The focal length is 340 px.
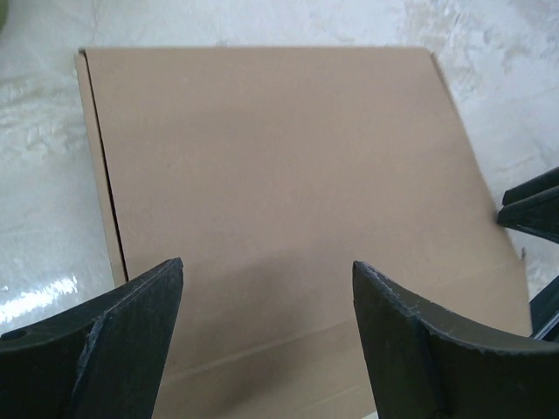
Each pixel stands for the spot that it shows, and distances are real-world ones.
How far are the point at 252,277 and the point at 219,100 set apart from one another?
0.348 ft

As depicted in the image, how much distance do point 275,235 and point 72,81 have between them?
18.4cm

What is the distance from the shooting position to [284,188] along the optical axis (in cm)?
20.4

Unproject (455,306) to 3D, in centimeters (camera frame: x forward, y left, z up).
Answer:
(22.2, -11.2, -6.2)

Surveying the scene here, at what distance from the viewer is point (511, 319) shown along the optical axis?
23.7 cm

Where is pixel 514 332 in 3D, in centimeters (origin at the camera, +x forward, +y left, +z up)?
(23.7, -16.1, -8.4)

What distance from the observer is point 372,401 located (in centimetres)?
19.1

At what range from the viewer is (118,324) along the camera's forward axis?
0.294 ft

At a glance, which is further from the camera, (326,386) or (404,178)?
(404,178)

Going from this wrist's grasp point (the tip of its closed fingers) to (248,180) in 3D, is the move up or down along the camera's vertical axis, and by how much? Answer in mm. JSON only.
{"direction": "up", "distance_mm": 43}

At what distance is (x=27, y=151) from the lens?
0.715ft

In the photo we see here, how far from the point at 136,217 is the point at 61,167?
3.69 inches

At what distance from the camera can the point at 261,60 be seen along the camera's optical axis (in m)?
0.221

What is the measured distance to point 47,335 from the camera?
71 mm

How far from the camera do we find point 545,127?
40.7 cm

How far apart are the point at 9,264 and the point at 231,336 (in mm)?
144

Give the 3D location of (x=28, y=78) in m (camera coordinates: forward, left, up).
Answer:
(0.229, 0.175, 0.091)

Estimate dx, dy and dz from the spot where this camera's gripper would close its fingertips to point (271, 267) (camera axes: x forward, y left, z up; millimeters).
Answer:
(40, 0, -6)

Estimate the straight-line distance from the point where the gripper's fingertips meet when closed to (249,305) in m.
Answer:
0.041

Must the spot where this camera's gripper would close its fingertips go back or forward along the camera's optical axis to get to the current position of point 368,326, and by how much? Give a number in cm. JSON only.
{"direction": "back", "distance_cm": 2.7}

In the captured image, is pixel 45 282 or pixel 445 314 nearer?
pixel 445 314

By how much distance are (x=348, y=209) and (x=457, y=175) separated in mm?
98

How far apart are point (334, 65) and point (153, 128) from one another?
0.133 metres

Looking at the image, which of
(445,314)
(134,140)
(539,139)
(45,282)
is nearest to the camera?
(445,314)

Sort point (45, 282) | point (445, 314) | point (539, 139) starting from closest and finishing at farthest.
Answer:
point (445, 314)
point (45, 282)
point (539, 139)

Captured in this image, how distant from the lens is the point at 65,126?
22.9cm

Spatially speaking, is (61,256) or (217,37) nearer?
(61,256)
